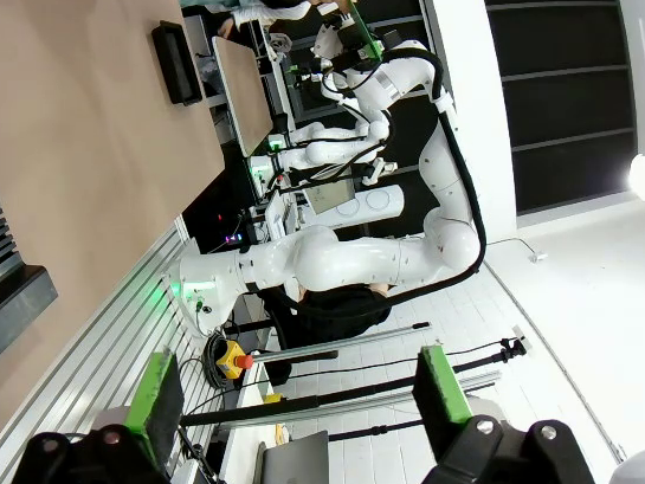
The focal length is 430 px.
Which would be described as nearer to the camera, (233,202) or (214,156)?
(214,156)

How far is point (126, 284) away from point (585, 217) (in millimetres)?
5866

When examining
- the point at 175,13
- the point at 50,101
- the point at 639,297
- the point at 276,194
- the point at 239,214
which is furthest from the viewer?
the point at 639,297

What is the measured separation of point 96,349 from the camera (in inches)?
24.78

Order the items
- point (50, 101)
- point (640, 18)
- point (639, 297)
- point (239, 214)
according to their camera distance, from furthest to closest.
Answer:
point (640, 18) → point (639, 297) → point (239, 214) → point (50, 101)

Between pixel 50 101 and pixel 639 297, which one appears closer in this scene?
pixel 50 101

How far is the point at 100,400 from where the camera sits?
1.961 feet

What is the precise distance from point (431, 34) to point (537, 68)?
1.451 m

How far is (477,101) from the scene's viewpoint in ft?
15.076

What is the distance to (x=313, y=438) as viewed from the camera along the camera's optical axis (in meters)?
1.177

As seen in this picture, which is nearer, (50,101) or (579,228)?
(50,101)

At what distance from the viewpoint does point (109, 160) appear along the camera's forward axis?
0.531 metres

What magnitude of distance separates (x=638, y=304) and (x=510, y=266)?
160.0cm

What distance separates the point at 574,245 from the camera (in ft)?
15.014

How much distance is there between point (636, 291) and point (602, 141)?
2.495m

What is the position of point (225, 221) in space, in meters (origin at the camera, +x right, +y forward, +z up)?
(-0.488, 2.123, 0.101)

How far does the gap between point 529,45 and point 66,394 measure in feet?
18.331

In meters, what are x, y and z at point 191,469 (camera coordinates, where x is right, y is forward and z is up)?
(-0.230, 0.667, -0.407)

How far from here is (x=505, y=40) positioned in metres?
4.465

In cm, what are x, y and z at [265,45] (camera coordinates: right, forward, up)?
(-52.2, 374.5, 185.8)

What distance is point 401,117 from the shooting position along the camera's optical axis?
4.914 metres

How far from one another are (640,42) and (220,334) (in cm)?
604.1

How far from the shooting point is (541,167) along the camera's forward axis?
16.823 ft
